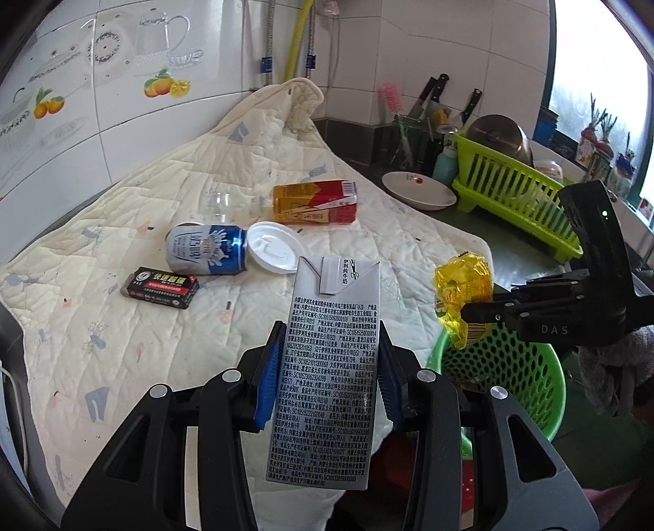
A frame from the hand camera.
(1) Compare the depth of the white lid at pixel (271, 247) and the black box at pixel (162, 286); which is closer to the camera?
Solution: black box
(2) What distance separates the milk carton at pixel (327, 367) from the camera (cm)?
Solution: 10
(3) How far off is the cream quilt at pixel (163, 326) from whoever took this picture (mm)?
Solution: 257
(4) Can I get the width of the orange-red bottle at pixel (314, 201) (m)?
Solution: 0.07
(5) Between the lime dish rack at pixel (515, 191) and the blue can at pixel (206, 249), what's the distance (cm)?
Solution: 61
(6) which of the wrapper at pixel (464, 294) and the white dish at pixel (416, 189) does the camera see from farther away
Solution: white dish
